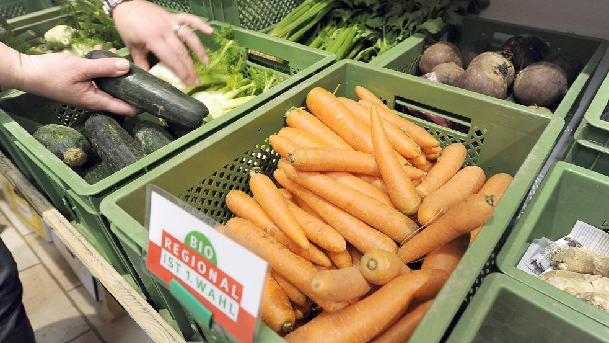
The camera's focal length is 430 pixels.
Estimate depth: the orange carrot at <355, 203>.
around 51.8cm
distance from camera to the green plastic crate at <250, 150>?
around 58.9cm
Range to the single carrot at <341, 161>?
around 54.7cm
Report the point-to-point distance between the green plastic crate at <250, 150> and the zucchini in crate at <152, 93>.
around 16.6cm
